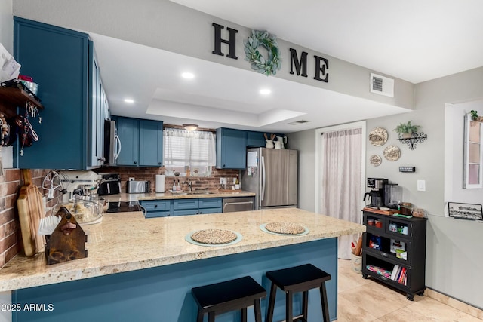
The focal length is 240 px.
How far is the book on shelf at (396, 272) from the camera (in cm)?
295.3
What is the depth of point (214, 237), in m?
1.63
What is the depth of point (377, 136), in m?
3.42
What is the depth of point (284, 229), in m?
1.88
